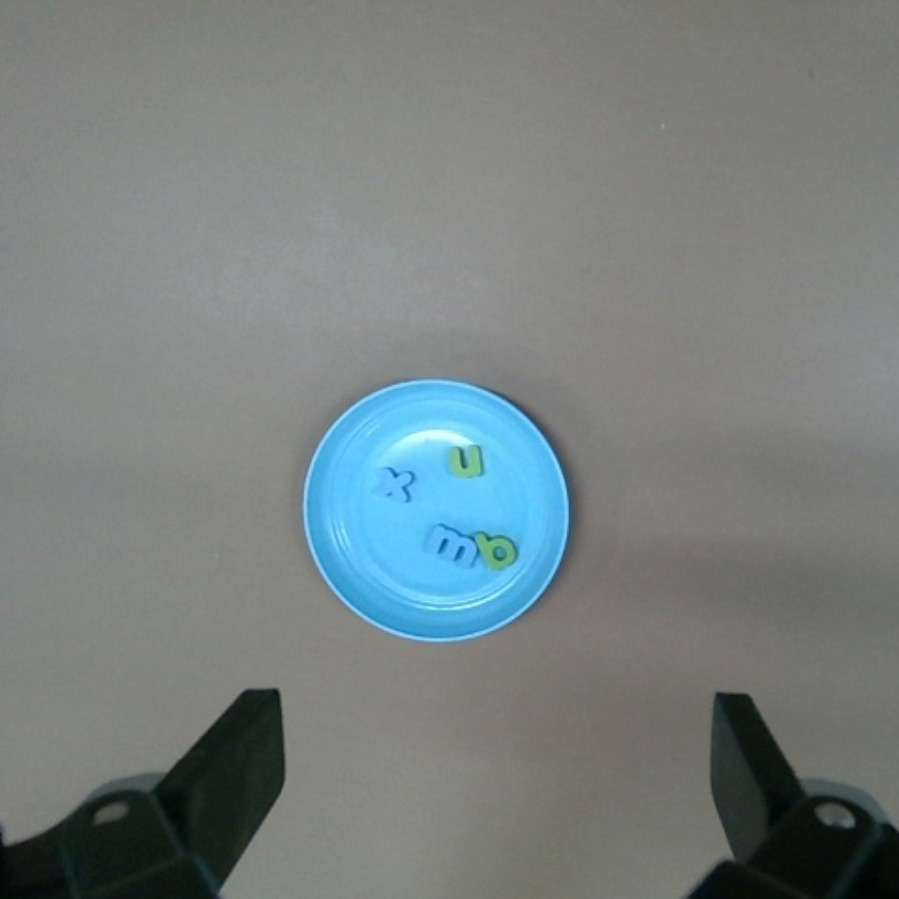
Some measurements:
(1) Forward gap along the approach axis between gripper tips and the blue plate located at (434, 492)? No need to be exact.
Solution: Around 0.40 m.
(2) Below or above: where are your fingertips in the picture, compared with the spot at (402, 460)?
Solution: Below.
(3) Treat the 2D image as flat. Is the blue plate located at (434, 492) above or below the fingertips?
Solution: Above.
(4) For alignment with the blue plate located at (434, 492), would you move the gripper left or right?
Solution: Left.
